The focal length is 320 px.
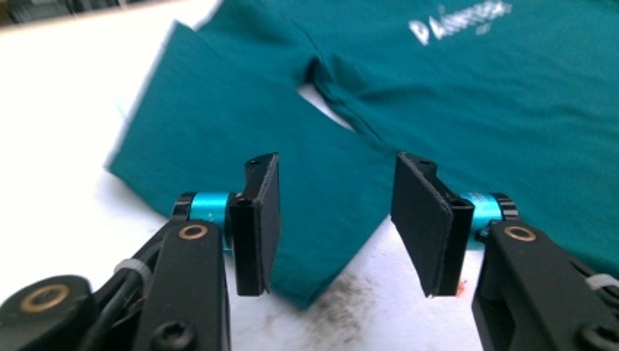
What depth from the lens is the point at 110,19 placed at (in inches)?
12.09

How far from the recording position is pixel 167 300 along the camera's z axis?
53mm

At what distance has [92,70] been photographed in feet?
0.797

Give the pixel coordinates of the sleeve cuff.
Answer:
(219, 125)

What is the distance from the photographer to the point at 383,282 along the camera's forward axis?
0.446 feet

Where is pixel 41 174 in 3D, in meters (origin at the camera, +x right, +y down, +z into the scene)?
(-0.146, 0.000, 0.171)

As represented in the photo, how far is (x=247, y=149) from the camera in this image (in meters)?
0.185

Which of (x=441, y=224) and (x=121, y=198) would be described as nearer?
(x=441, y=224)

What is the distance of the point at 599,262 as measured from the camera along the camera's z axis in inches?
5.40

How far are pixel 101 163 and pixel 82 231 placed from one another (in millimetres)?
46

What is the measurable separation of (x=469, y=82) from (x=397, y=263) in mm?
164

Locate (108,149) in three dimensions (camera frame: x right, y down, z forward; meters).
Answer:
(-0.118, -0.015, 0.186)

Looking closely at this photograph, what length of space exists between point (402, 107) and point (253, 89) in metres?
0.103

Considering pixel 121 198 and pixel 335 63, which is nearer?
pixel 121 198

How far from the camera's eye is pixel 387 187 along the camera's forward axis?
16.9 centimetres

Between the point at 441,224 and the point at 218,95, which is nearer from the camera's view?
the point at 441,224

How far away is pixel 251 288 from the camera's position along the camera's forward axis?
0.082 meters

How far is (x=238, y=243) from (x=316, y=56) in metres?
0.193
